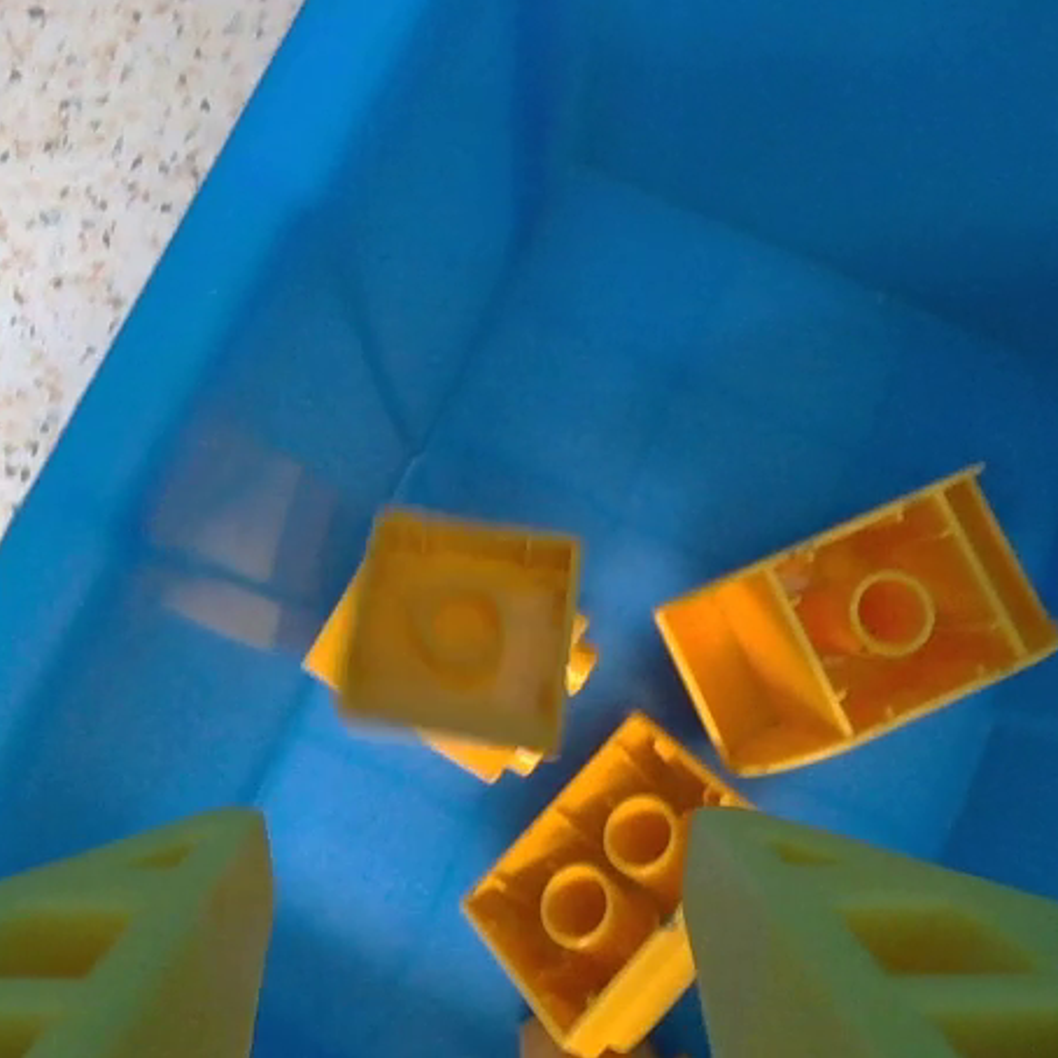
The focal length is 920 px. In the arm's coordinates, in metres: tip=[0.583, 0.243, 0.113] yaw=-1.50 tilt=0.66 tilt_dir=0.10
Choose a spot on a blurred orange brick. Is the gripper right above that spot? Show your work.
Blurred orange brick: pixel (460, 632)
Where the gripper would land: (484, 783)
Gap right in the picture ≈ -0.003 m
Gap up in the picture ≈ 0.026 m
Picture right, in the arm's axes = (cos(yaw), sin(yaw)) = (cos(-1.50), sin(-1.50)) = (0.071, -0.997)
Picture up, in the arm's axes = (-sin(yaw), cos(yaw)) = (0.997, 0.071)
Move = gap right · picture right + gap up · picture up = -0.003 · (0.071, -0.997) + 0.026 · (0.997, 0.071) = (0.026, 0.005) m
New position = tip + move = (0.583, 0.243) + (0.026, 0.005) = (0.609, 0.248) m
Distance to move = √(0.026² + 0.005²) = 0.026 m
Lined up (within 0.02 m)? 0.026 ≥ 0.02, so no
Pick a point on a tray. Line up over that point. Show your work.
Tray: pixel (297, 294)
Where the gripper would land: (484, 783)
Gap right in the picture ≈ -0.018 m
Gap up in the picture ≈ 0.058 m
Picture right, in the arm's axes = (cos(yaw), sin(yaw)) = (cos(-1.50), sin(-1.50)) = (0.071, -0.997)
Picture up, in the arm's axes = (-sin(yaw), cos(yaw)) = (0.997, 0.071)
Move = gap right · picture right + gap up · picture up = -0.018 · (0.071, -0.997) + 0.058 · (0.997, 0.071) = (0.057, 0.022) m
New position = tip + move = (0.583, 0.243) + (0.057, 0.022) = (0.640, 0.265) m
Distance to move = √(0.057² + 0.022²) = 0.061 m
Already lined up (within 0.02 m)? 0.061 ≥ 0.02, so no
